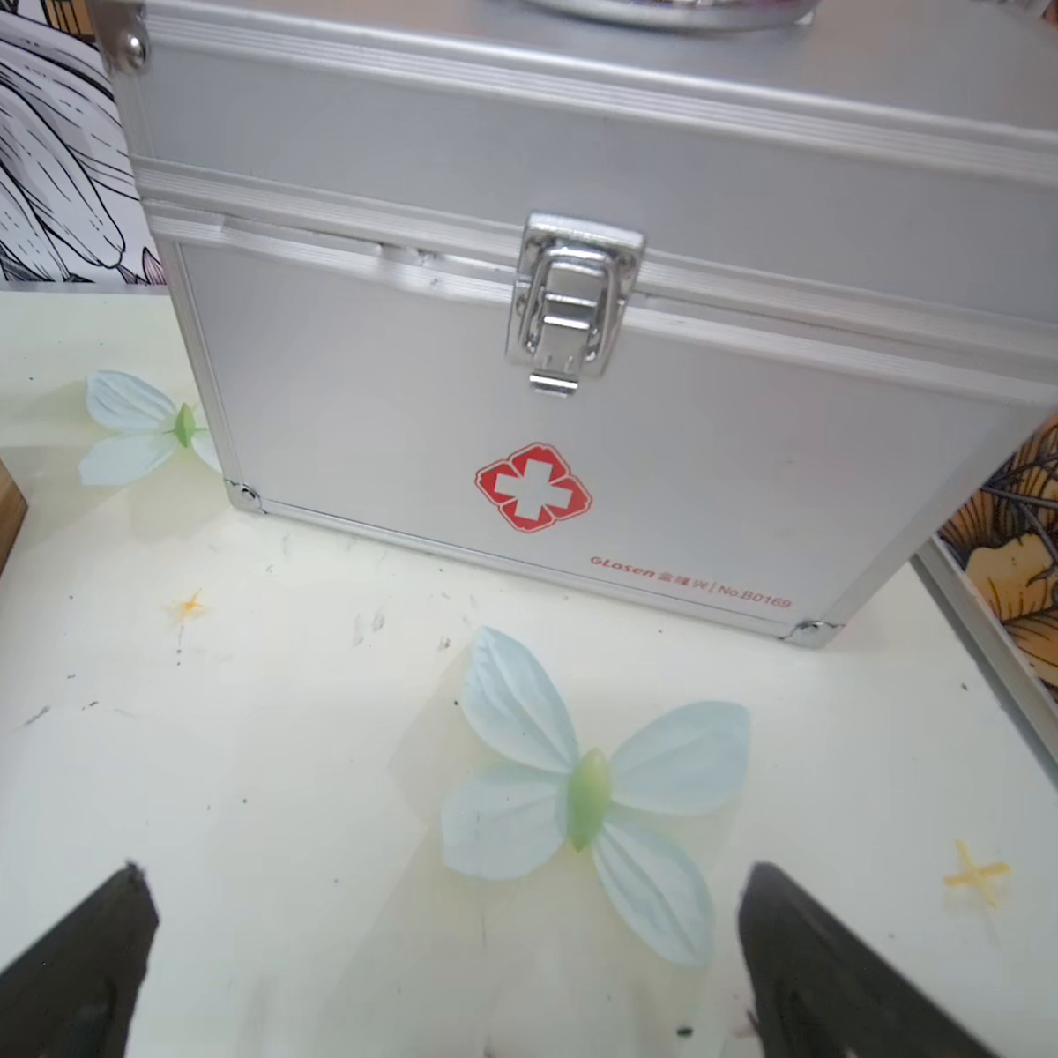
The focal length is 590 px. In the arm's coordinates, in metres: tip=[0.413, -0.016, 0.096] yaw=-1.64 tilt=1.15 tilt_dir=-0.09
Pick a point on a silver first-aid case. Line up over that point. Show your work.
Silver first-aid case: pixel (632, 314)
Going straight down, the gripper lands at: (432, 971)
Offset right in the picture ~ 0.047 m
Offset up in the picture ~ 0.127 m
Picture right, in the arm's axes = (cos(yaw), sin(yaw)) = (cos(-1.64), sin(-1.64)) = (-0.069, -0.998)
Picture up, in the arm's axes = (-sin(yaw), cos(yaw)) = (0.998, -0.069)
Move = offset right * picture right + offset up * picture up = 0.047 * (-0.069, -0.998) + 0.127 * (0.998, -0.069) = (0.124, -0.056) m
Goal = tip + move = (0.413, -0.016) + (0.124, -0.056) = (0.537, -0.072) m
Distance to move = sqrt(0.124**2 + (-0.056)**2) = 0.136 m
Lined up before moving (within 0.02 m)? 0.136 >= 0.02, so no
